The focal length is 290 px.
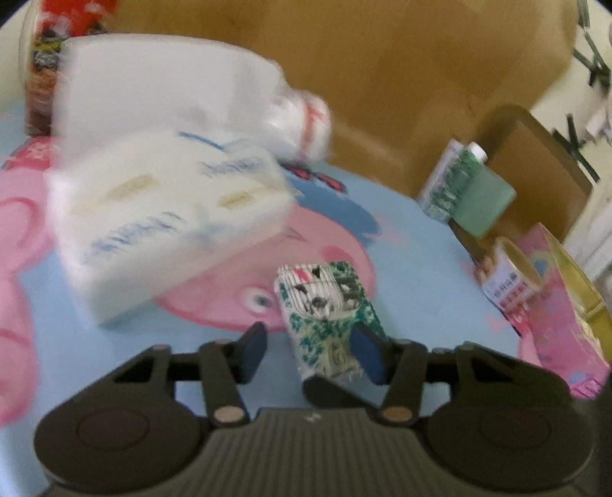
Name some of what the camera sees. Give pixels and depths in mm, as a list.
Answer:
- blue cartoon-print bedsheet (421,245): 311 mm
- small green-and-white patterned tissue pack (325,306): 152 mm

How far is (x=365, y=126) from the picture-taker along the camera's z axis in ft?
1.237

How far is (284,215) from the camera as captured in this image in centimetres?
20.1

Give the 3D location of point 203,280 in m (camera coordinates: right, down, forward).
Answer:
(-0.067, 0.012, 0.167)

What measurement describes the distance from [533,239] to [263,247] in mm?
466

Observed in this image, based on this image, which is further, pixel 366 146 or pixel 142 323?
pixel 366 146

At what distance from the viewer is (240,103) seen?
0.484ft

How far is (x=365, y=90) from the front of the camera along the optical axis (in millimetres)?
339

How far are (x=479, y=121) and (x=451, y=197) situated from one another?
143 millimetres

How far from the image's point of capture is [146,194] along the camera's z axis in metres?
0.116

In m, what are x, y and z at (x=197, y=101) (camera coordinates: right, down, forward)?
(-0.058, -0.081, 0.120)

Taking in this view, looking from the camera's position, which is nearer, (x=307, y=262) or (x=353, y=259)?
(x=307, y=262)

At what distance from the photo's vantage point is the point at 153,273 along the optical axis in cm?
12.4

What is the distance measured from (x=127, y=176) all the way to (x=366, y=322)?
14.5 centimetres

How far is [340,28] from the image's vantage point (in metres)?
0.278

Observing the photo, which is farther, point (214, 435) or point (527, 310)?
point (527, 310)

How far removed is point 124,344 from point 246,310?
7.8cm

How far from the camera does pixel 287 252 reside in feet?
0.713
